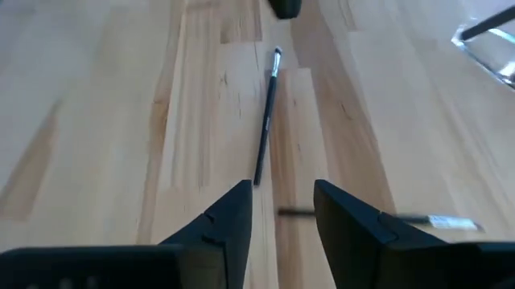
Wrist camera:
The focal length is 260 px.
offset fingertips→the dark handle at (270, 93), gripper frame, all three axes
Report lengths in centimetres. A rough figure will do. left: 0 cm; up: 2 cm; forward: 14 cm
